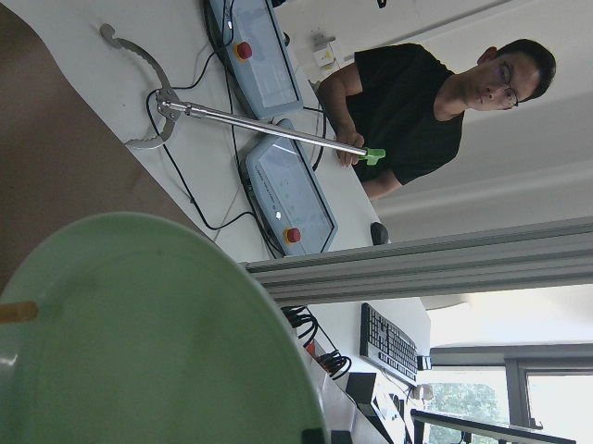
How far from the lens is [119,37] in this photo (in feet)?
2.01

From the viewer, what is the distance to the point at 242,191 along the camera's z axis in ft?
2.64

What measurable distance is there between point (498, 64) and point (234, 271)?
137.5 centimetres

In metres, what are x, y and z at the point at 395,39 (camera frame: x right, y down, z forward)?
(0.513, -0.962, 2.235)

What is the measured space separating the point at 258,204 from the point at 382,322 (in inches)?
25.15

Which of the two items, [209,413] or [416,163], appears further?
[416,163]

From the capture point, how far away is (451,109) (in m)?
1.44

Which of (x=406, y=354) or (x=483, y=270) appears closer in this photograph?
(x=483, y=270)

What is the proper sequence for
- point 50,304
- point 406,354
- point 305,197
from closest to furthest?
point 50,304 < point 305,197 < point 406,354

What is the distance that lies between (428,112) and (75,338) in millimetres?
1424

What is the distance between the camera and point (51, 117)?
38.1 cm

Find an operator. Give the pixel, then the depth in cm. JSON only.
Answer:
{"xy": [417, 103], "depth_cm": 145.5}

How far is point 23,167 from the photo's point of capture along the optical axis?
35.2cm

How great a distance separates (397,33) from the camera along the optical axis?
2.21 metres

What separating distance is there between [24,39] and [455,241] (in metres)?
0.43

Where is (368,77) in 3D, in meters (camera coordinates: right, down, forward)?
(0.241, -0.494, 1.445)

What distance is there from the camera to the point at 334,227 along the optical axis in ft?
3.43

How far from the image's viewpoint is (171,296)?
217 mm
